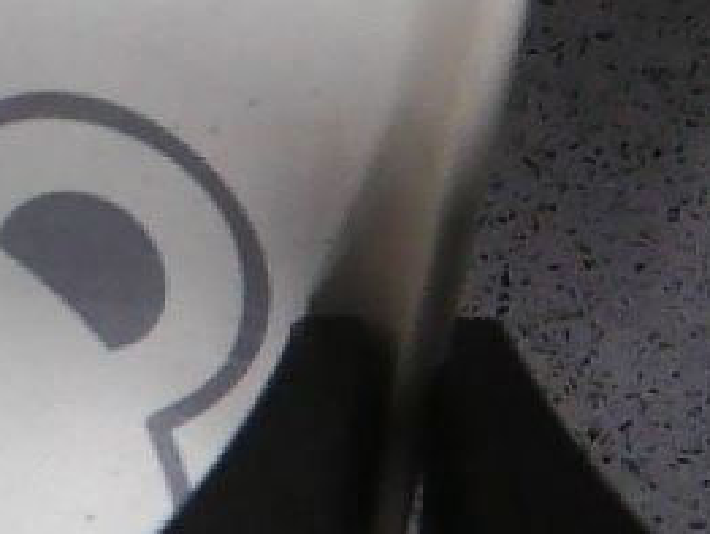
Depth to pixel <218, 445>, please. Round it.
14 cm
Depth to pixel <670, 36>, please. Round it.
25 cm
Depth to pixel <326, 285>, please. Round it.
13 cm
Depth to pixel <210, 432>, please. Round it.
14 cm
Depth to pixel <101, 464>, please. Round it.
15 cm
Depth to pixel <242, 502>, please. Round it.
9 cm
